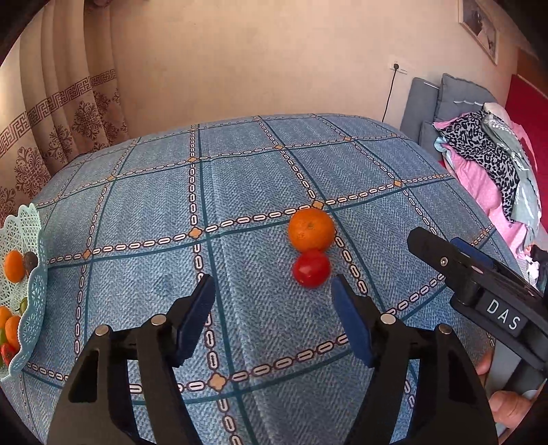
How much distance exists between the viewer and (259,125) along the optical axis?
359 millimetres

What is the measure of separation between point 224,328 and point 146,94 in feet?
3.365

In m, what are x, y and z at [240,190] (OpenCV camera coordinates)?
(-0.034, -0.036, 0.224)

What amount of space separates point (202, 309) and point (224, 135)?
31.1cm

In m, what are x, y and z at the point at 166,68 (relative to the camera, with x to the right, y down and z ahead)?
(-0.460, -0.683, 0.649)

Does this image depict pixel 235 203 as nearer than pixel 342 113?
Yes

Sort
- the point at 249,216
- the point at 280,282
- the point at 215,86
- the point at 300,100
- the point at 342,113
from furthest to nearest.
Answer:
the point at 342,113
the point at 300,100
the point at 215,86
the point at 249,216
the point at 280,282

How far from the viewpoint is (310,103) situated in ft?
3.183

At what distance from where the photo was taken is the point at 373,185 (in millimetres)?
241

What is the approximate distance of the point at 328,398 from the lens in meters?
0.102

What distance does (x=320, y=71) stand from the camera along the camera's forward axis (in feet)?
2.770

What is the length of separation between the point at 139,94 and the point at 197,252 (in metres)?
0.966

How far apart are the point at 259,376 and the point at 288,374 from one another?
0.019 metres

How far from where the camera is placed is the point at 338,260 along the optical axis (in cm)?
17.6

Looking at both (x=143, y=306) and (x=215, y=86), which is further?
(x=215, y=86)

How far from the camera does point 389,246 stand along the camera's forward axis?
0.186 metres

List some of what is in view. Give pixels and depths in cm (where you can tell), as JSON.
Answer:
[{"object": "basket", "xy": [32, 301]}, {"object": "bed", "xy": [239, 192], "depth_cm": 22.2}]

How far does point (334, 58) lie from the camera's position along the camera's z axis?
31.46 inches
